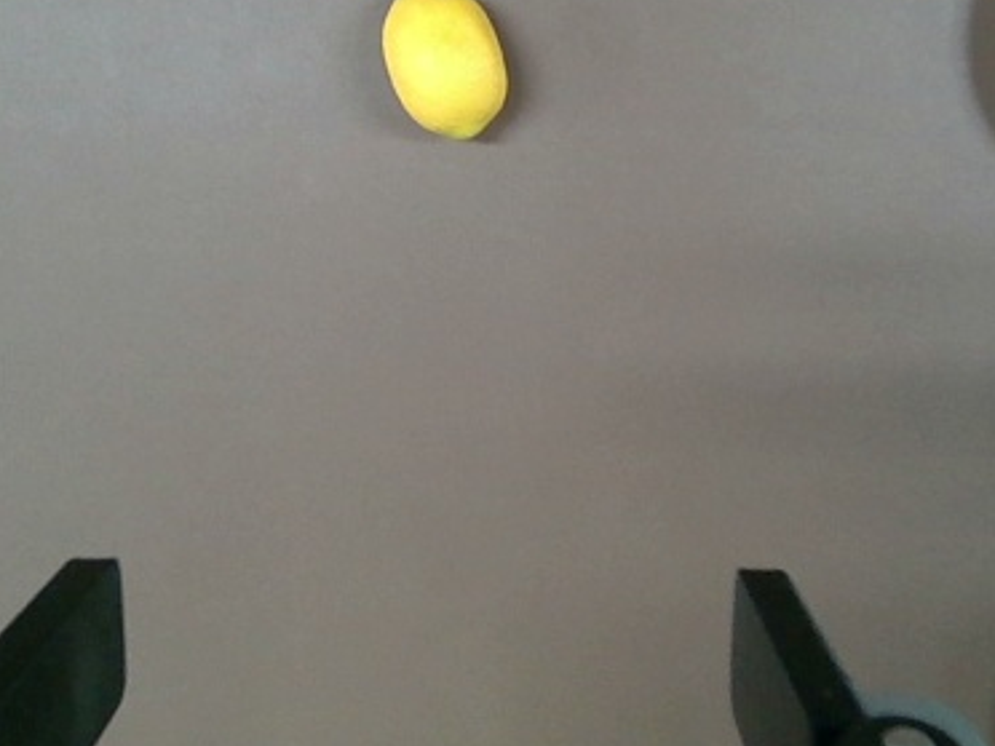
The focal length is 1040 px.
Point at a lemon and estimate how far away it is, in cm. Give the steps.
Location: (442, 49)
Opposite edges: (392, 74), (496, 39)
Size in the image = sqrt((496 - 392)**2 + (74 - 39)**2) = 110 px
Real size ~ 5.7 cm
Depth = focal length * real size / size in the image = 1040 * 5.7 / 110 = 53.9 cm
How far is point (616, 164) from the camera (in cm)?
60.6
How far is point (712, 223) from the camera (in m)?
0.608
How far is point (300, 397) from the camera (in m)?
0.624
